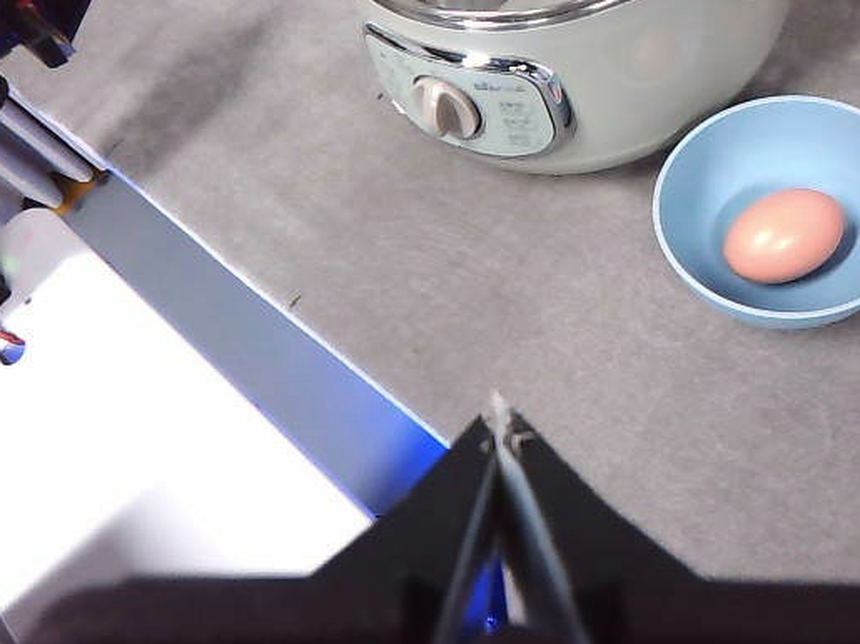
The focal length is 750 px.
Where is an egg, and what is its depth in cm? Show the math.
Pixel: (785, 234)
Edges: (729, 263), (841, 207)
Size in pixels = sqrt((841 - 729)^2 + (263 - 207)^2) = 125 px
Real size: about 5.8 cm
Distance from the camera = focal length * real size / size in pixels = 750 * 5.8 / 125 = 34.8 cm
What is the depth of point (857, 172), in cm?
37.7
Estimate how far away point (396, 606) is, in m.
0.055
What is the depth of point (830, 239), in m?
0.360
